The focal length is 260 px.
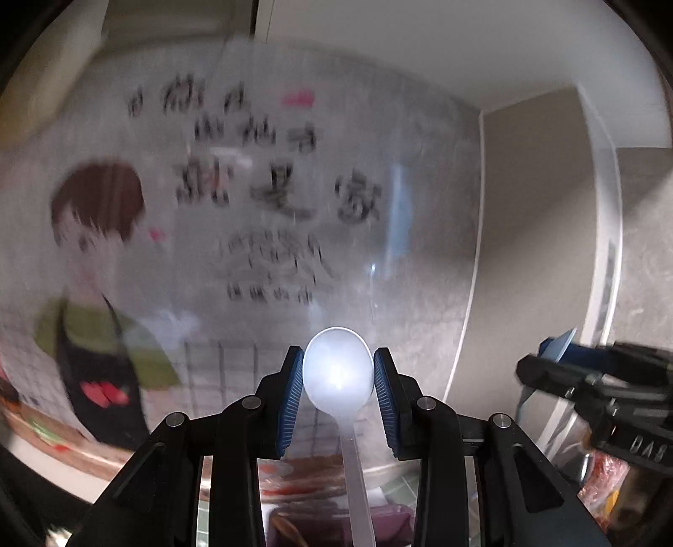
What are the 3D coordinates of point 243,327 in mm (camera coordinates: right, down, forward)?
(-103, 48, 269)

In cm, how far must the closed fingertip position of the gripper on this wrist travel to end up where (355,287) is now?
17.5

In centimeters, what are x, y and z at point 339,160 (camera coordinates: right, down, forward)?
(0.2, -13.9, 26.8)

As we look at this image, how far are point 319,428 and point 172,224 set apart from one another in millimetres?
319

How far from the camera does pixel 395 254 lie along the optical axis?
310mm

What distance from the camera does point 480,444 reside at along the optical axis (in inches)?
2.42

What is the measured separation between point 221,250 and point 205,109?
165mm

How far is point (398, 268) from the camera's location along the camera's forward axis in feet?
1.034

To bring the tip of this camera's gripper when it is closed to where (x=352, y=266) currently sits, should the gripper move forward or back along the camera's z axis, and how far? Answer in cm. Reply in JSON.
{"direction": "forward", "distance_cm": 16.5}

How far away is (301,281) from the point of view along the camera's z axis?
281 millimetres

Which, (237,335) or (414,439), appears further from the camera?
(237,335)

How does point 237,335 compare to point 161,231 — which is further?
point 237,335

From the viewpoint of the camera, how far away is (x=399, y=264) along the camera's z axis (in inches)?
12.39

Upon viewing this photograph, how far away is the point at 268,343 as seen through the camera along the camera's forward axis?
0.282 m

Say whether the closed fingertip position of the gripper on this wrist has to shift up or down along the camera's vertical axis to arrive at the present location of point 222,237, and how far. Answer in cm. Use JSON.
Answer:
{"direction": "up", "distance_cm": 8.3}

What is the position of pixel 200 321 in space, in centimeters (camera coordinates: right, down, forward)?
(-15.0, 4.0, 25.3)

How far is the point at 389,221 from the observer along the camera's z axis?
300mm

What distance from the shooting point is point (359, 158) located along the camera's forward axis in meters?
0.275

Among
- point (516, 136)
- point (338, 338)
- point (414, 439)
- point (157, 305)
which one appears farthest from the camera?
point (516, 136)

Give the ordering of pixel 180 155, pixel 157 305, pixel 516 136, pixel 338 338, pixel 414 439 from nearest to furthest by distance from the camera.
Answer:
pixel 414 439
pixel 338 338
pixel 180 155
pixel 157 305
pixel 516 136

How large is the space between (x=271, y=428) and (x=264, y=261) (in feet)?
0.697

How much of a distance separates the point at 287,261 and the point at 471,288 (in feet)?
0.908

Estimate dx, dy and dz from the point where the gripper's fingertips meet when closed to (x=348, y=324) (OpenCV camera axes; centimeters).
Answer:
(1.3, 1.3, 17.7)

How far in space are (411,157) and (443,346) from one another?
0.275 meters

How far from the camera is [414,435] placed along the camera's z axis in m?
0.068

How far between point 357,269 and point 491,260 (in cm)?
20.5

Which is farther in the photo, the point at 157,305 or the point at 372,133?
the point at 372,133
